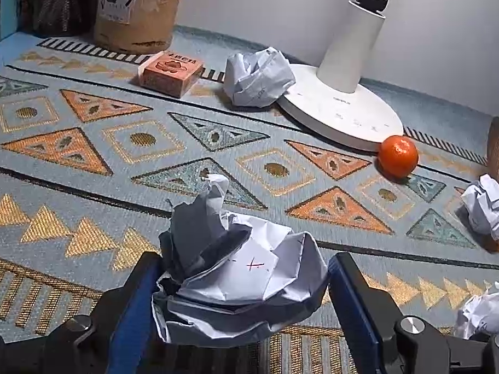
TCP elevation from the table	3.9 cm.
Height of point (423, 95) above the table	2.6 cm.
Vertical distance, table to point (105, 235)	0.0 cm.
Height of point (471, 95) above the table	6.1 cm.
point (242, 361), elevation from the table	0.0 cm.
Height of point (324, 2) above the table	9.6 cm.
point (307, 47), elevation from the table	3.2 cm.
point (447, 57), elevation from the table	9.6 cm.
